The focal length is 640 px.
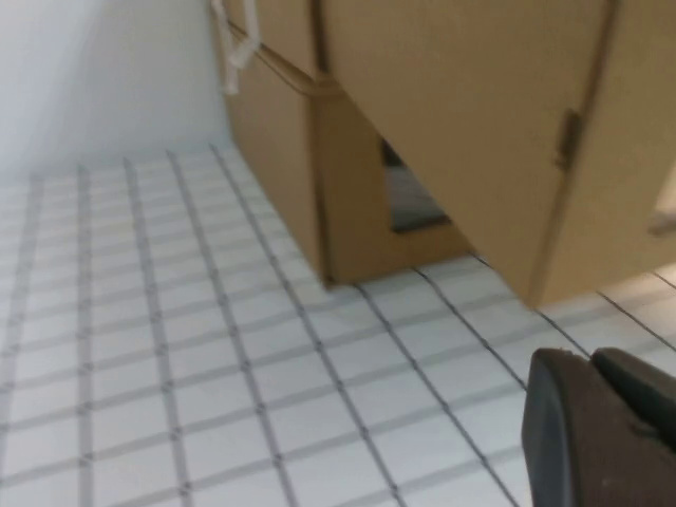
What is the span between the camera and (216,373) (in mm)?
333

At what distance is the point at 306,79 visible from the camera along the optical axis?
0.345m

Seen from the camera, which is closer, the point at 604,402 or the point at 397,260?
the point at 604,402

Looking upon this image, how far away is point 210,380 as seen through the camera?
0.328 m

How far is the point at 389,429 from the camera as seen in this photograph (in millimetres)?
289

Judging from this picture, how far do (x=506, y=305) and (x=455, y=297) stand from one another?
0.029 metres

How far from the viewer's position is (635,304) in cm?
35.5

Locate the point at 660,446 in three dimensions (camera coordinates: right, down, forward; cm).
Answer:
(4.0, 2.4, 8.2)

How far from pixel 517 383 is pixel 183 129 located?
1.408 feet

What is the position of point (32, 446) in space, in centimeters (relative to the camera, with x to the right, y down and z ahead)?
(-14.2, 8.7, 29.9)

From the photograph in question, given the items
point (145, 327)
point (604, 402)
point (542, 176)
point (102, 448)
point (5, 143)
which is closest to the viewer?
point (604, 402)

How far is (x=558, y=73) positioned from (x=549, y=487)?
11.0 cm

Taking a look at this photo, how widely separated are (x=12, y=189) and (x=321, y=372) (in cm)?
40.1

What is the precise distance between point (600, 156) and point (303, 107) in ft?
0.631

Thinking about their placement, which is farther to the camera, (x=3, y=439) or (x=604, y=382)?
(x=3, y=439)

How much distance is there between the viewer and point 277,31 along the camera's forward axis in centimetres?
37.3

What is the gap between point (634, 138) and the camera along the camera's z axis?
0.581 ft

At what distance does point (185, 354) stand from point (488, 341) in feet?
0.531

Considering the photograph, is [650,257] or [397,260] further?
[397,260]

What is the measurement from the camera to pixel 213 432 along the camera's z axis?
0.297m

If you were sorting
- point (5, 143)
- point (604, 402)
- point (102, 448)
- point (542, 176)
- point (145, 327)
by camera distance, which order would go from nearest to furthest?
1. point (604, 402)
2. point (542, 176)
3. point (102, 448)
4. point (145, 327)
5. point (5, 143)

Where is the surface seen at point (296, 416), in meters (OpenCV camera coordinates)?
(-0.021, 0.074, 0.301)

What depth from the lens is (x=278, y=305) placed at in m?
0.381
